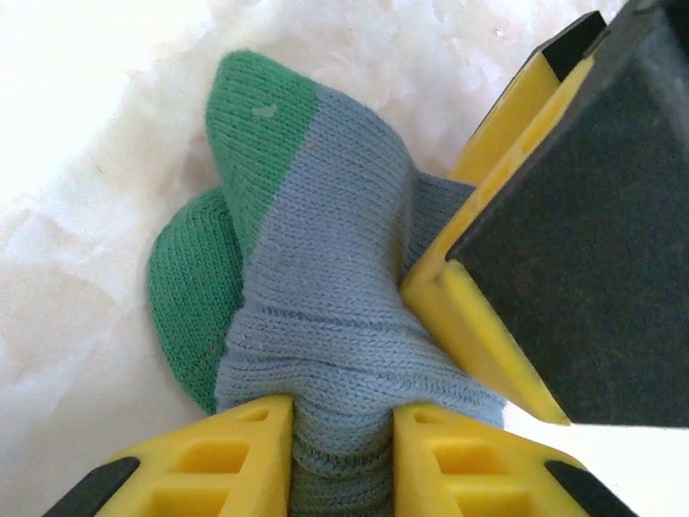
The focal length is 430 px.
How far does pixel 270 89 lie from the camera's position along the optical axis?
91 mm

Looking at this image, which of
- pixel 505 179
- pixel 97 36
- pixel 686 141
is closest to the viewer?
pixel 686 141

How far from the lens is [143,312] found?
103 millimetres

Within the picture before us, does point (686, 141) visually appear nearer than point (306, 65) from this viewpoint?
Yes

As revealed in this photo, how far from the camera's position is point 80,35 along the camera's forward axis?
0.371ft

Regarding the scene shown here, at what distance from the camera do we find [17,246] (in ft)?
0.312

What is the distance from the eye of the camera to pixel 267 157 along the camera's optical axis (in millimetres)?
89

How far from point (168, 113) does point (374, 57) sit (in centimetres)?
8.2

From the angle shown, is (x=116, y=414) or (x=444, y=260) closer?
(x=444, y=260)

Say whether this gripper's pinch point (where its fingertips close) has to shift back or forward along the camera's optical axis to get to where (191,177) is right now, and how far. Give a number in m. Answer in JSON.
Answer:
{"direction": "forward", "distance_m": 0.023}

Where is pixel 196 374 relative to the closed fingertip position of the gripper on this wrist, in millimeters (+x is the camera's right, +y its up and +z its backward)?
(-34, 8, -7)

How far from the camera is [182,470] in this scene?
0.216 feet

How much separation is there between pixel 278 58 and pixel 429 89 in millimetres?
63

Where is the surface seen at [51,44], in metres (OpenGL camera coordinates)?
(-0.075, 0.057, -0.109)

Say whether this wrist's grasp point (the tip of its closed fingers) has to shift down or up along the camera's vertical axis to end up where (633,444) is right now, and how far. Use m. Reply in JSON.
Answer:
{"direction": "down", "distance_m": 0.040}

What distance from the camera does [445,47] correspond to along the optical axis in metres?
0.179

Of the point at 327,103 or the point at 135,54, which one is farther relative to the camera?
the point at 135,54

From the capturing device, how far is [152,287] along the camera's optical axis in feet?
0.338

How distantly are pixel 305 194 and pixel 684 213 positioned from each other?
6.2 centimetres

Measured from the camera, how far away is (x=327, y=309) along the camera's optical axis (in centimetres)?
8.3

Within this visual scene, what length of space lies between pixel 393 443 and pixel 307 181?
0.179 feet

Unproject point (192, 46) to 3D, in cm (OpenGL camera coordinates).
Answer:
(-4.4, 6.5, -12.7)

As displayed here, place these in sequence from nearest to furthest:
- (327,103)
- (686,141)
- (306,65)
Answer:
1. (686,141)
2. (327,103)
3. (306,65)

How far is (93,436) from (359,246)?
0.072 meters

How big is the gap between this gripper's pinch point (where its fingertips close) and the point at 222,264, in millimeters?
46

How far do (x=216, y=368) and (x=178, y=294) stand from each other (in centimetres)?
2.0

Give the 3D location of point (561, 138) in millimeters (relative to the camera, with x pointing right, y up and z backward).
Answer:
(28, 16, -53)
